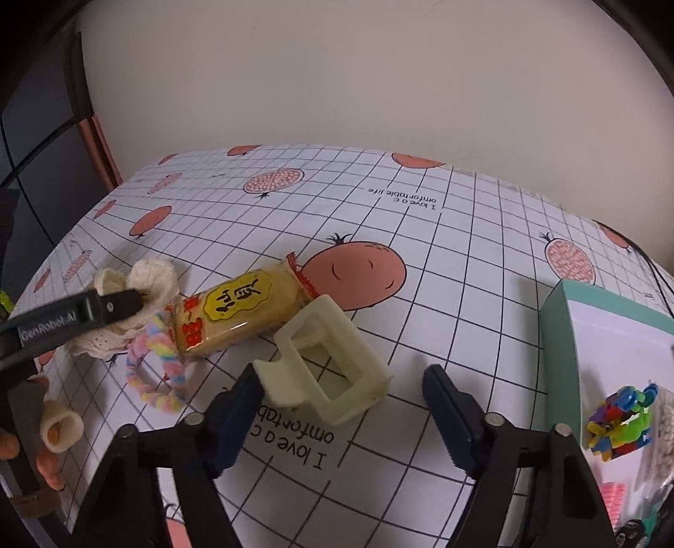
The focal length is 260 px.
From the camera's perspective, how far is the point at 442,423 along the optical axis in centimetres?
8.7

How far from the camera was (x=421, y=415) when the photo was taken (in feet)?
0.365

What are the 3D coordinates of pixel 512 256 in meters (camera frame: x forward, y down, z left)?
(0.171, -0.033, -0.134)

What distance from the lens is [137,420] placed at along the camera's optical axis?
111mm

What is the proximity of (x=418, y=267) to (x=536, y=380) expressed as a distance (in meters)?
0.107

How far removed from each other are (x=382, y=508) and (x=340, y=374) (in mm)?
71

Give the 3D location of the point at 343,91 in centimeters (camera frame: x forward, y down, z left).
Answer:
(29.0, -30.0, -0.2)

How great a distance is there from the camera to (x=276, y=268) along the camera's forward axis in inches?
5.66

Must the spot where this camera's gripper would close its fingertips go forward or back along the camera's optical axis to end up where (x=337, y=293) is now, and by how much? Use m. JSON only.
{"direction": "forward", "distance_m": 0.032}

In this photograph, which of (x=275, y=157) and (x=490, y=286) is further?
(x=275, y=157)

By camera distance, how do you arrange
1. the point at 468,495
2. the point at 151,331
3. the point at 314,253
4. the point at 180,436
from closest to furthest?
the point at 180,436 < the point at 468,495 < the point at 151,331 < the point at 314,253

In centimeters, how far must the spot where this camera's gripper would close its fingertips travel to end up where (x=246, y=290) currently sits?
6.6

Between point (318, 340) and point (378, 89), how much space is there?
0.348 meters

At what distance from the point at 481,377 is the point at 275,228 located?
0.189m

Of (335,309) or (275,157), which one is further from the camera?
(275,157)

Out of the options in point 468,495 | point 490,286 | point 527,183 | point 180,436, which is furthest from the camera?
point 527,183

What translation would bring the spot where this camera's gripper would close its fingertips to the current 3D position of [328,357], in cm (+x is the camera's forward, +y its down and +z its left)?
(0.5, -0.5, 0.8)

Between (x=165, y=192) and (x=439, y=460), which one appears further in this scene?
(x=165, y=192)

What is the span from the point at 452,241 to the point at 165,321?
20.0 centimetres

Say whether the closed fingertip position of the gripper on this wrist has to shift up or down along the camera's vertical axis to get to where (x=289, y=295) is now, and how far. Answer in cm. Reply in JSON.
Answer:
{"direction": "up", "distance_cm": 3.8}

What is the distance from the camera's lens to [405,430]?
10.7 cm

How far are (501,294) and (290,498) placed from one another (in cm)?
17.0

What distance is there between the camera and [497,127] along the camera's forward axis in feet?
0.768

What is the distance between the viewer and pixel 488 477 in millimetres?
47

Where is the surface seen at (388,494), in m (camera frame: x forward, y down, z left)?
(0.089, 0.087, -0.020)

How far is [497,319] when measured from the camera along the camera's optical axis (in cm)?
13.9

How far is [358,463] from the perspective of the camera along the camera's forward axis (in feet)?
0.326
